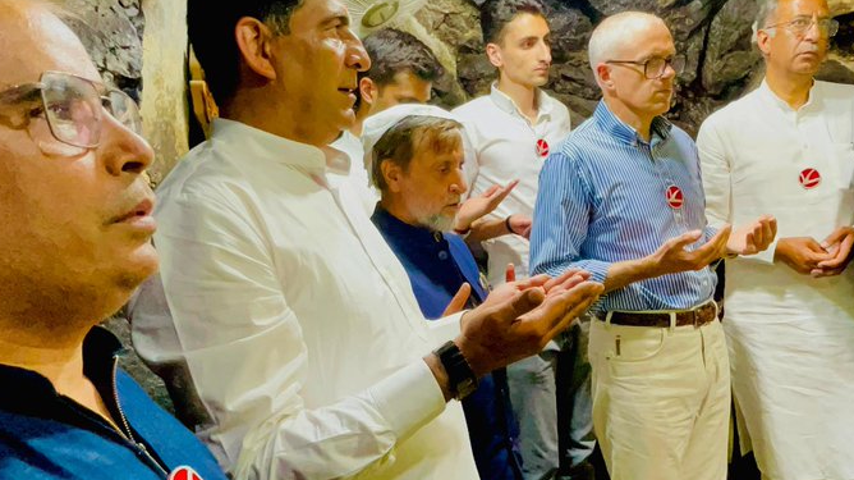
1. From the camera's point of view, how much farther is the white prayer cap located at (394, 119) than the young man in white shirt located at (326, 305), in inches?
33.7 in.
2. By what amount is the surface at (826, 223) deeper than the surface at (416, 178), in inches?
20.5 in.
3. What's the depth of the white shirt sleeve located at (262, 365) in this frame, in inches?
35.4 in.
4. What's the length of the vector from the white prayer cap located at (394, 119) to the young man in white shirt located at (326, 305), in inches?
36.1 in.
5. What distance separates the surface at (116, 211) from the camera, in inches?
25.4 in.
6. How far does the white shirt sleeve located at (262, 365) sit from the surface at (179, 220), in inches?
6.8 in.
